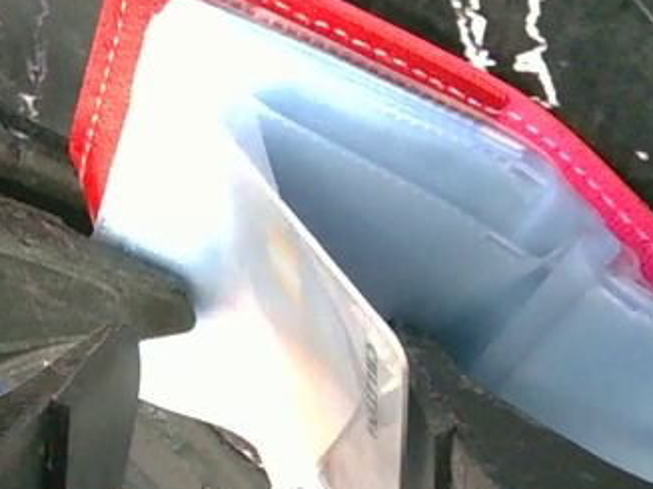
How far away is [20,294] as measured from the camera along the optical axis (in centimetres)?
14.7

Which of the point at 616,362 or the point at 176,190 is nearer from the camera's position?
the point at 616,362

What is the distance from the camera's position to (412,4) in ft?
0.425

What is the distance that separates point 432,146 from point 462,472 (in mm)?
50

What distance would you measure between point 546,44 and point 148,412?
16.0 cm

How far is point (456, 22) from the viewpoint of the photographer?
0.126 metres

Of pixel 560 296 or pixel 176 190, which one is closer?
pixel 560 296

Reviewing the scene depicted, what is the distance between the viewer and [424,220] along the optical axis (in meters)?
0.123

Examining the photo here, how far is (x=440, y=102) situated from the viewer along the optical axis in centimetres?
12.0

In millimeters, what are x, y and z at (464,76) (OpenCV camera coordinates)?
(19, -23, 120)

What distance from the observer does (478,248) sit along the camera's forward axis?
121 millimetres

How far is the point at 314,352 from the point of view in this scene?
0.453 feet

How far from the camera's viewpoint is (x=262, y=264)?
0.447ft

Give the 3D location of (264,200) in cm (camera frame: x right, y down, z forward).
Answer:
(-0.9, -0.6, 12.7)

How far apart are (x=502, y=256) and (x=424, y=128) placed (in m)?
0.021

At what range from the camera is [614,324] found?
113mm

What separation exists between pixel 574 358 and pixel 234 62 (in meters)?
0.062

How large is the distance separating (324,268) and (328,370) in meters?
0.020

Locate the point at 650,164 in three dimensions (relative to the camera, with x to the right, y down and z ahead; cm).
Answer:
(4.2, -1.0, 11.4)

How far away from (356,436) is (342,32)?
62mm
